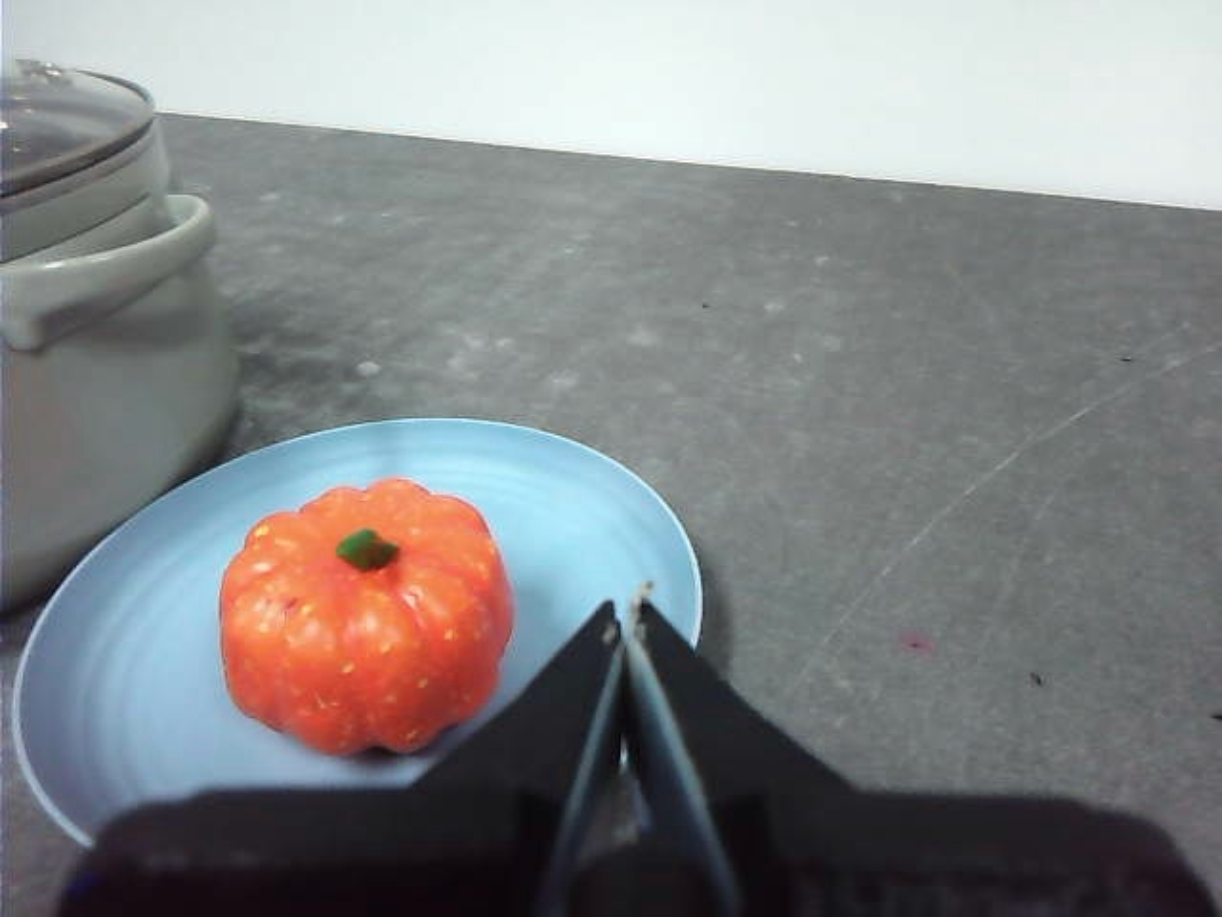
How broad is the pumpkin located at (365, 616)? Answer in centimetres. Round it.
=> roughly 8 centimeters
